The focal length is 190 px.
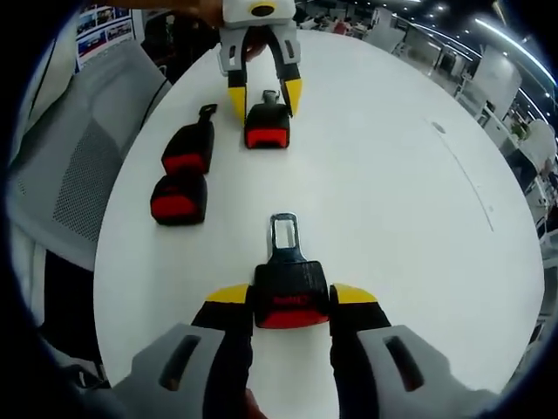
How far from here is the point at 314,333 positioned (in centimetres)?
11.8

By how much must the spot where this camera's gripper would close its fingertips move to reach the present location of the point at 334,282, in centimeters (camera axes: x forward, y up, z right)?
(1.4, 0.2, 3.8)

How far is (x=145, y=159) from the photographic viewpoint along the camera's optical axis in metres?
0.200

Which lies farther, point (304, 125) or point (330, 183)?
point (304, 125)

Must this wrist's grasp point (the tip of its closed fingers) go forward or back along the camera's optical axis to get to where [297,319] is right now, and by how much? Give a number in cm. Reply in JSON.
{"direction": "back", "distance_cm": 2.2}

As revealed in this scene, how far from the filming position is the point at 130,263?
5.18 inches

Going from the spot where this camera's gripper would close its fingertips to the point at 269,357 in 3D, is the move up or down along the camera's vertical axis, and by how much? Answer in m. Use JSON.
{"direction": "down", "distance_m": 0.050}

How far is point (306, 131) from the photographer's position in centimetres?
23.5

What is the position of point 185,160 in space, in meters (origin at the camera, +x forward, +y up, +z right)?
(0.159, 0.048, -0.097)

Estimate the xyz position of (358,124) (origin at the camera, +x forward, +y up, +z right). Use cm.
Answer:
(25.7, 13.5, 12.0)

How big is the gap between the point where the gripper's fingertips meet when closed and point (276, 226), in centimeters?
5.6

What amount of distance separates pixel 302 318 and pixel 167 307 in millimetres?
112

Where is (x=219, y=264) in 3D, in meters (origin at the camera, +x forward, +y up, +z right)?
(0.142, -0.046, -0.054)

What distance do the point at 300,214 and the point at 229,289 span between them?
9.6 centimetres

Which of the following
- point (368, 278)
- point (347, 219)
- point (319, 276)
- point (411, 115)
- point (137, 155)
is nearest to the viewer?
point (319, 276)

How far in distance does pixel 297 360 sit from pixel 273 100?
32.3cm

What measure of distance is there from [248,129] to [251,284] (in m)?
0.153

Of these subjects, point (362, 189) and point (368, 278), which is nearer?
point (368, 278)

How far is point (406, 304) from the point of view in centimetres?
12.7

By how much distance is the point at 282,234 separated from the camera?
15.0cm

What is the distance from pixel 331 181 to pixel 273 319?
0.483 feet

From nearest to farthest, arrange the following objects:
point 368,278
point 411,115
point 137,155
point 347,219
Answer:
point 368,278 → point 347,219 → point 137,155 → point 411,115

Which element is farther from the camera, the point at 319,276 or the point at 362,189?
the point at 362,189

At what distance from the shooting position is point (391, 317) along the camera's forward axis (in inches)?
4.81

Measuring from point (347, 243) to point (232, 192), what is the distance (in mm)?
120

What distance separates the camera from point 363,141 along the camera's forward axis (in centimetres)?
23.6

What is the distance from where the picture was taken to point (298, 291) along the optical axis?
11.0 cm
